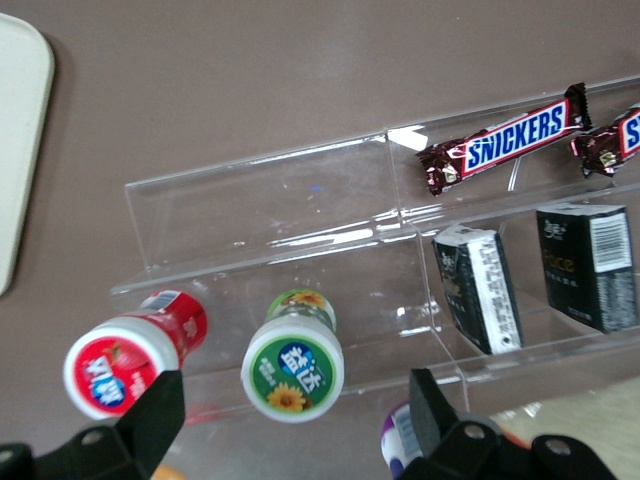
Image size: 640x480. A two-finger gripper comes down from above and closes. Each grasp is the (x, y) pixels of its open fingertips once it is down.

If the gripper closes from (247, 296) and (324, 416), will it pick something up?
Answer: Yes

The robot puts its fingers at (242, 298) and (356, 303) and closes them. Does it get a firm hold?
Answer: No

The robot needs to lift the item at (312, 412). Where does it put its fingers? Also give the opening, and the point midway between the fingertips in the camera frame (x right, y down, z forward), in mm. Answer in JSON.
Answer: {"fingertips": [[235, 338], [359, 365]], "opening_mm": 77, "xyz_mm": [-16, 67, 231]}

